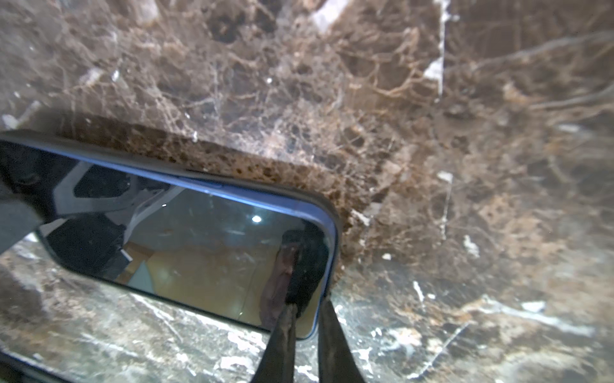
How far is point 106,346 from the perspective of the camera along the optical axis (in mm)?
160

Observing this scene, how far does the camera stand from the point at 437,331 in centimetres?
9.7

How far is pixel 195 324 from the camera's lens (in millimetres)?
129

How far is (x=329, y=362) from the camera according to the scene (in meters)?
0.061

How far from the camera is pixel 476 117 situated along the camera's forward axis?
0.214ft

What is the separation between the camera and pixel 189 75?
0.253 feet

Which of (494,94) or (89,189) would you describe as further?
(89,189)

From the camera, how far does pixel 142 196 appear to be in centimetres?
8.9

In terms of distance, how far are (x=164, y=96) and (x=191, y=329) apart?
12.5cm

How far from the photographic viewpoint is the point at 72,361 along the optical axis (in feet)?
0.591

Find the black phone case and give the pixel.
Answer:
(333,215)

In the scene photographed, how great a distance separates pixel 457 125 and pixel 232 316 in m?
0.124

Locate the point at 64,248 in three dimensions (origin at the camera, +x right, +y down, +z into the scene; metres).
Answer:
(-0.124, 0.028, 0.110)

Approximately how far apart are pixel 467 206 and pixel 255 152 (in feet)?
0.258

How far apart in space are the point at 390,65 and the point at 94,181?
122 millimetres

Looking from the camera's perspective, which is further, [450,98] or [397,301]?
[397,301]

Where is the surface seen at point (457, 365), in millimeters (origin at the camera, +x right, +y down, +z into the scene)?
(71, 78, 102)

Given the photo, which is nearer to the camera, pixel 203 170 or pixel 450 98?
pixel 450 98
